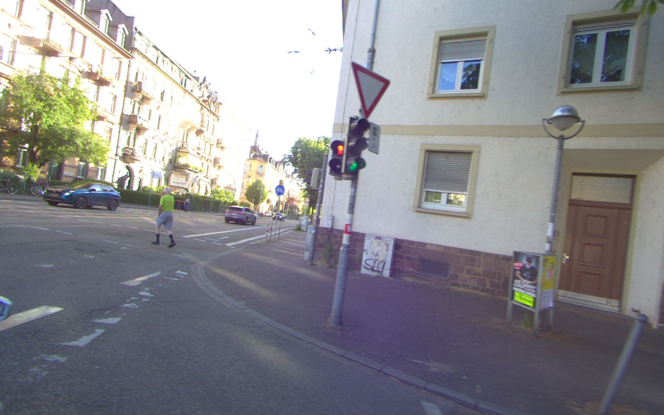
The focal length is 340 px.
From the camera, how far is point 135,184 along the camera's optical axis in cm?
4231

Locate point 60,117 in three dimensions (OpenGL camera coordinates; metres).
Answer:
(-19.71, 6.91, -24.66)

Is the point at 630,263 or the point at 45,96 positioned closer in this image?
the point at 630,263

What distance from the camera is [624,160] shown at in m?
7.48

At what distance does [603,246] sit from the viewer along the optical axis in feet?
26.0

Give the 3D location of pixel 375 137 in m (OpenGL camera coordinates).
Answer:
(0.63, 1.15, -5.14)

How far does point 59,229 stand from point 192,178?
147 feet

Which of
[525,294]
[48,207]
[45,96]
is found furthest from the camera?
[45,96]

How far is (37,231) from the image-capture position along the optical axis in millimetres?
9369

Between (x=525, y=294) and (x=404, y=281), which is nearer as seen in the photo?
(x=525, y=294)

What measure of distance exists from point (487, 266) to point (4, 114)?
32920mm

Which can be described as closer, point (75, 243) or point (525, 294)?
point (525, 294)

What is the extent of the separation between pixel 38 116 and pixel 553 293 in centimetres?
3107

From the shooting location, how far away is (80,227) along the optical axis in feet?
38.4

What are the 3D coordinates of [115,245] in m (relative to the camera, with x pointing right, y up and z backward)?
(-6.02, -0.76, -9.42)

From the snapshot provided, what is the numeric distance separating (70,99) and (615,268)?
32.2m

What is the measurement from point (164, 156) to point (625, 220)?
51.4 meters

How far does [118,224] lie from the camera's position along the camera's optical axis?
15.2 metres

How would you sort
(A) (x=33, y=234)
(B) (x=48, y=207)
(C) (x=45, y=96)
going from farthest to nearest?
(C) (x=45, y=96)
(B) (x=48, y=207)
(A) (x=33, y=234)

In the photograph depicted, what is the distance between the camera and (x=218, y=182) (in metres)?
65.7

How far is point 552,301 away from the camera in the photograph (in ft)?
19.0

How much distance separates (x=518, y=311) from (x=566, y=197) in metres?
3.11

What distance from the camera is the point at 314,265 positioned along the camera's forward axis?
32.7ft
